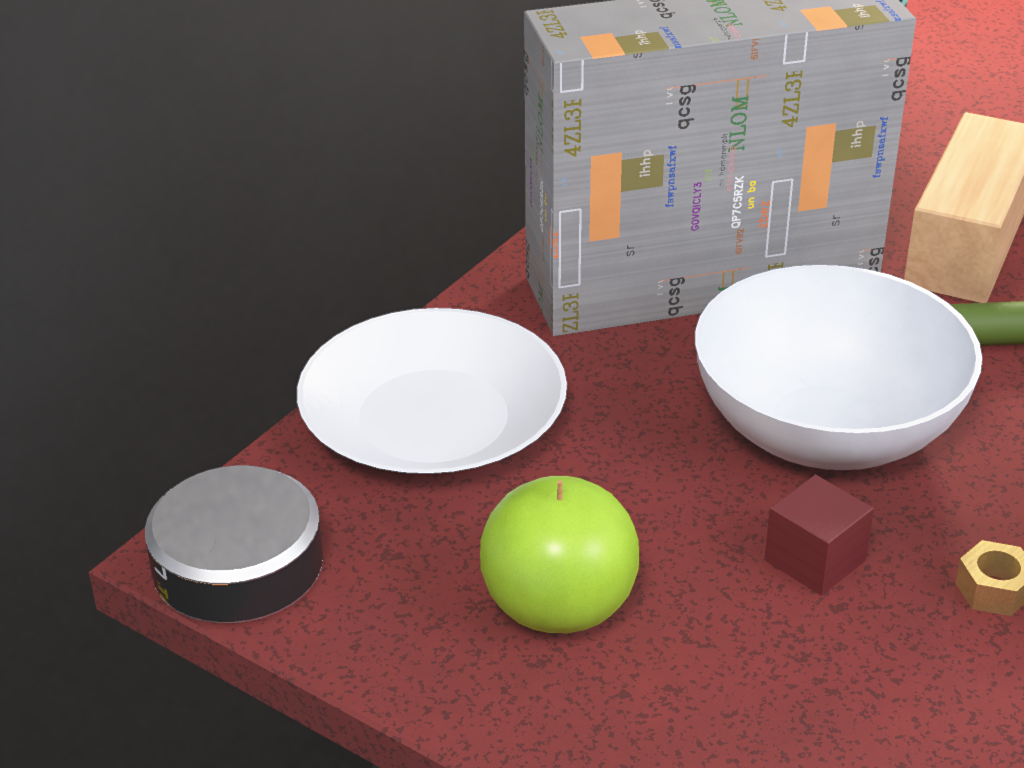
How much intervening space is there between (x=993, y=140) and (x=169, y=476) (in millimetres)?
679

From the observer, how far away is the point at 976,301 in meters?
1.05

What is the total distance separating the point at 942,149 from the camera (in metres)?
1.20

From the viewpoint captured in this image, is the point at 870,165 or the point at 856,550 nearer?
the point at 856,550

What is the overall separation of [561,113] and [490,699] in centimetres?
32.3

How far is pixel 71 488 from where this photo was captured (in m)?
1.29

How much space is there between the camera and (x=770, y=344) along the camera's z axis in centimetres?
99.4

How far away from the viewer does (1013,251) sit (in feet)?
3.61

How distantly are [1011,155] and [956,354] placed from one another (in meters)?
0.20

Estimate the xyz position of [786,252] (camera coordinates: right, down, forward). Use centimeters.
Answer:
(16.2, -7.8, 103.8)

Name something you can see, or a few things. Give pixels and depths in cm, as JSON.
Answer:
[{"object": "nut", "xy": [987, 587], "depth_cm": 84.1}, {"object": "block", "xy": [969, 210], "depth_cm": 103.4}]

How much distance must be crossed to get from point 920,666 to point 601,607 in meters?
0.15

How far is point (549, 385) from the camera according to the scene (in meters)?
0.96

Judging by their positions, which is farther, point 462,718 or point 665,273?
point 665,273

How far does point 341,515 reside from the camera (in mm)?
911

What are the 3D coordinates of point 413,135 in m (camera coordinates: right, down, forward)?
(-0.085, -0.214, 1.508)

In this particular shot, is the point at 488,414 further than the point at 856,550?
Yes

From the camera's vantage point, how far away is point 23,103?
1124 millimetres
